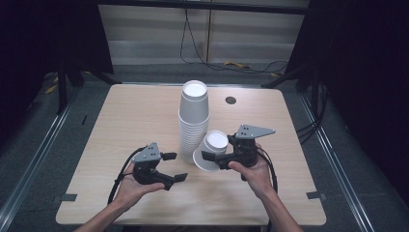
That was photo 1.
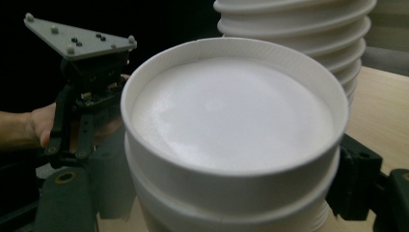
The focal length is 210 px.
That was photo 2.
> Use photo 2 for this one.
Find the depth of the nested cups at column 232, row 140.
6.4 cm
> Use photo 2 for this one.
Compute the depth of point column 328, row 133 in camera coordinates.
6.4 cm
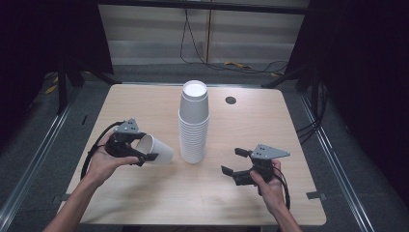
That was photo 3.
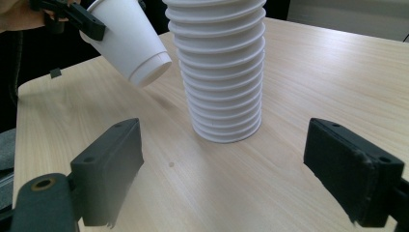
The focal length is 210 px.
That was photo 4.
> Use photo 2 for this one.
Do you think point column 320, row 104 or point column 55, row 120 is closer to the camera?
point column 320, row 104
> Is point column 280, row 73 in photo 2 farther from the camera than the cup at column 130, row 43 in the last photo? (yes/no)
no
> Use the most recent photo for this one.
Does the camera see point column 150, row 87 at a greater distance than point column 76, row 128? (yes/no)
yes
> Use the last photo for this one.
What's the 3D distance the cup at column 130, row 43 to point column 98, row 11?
4.7 cm
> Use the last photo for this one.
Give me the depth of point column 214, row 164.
21.7 cm
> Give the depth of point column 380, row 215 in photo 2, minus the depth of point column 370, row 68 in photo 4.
-25.0 cm
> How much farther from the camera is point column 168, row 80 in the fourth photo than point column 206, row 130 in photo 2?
30.3 cm
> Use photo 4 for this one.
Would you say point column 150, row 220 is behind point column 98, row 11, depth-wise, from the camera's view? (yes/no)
no
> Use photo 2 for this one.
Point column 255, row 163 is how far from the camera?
5.8 cm
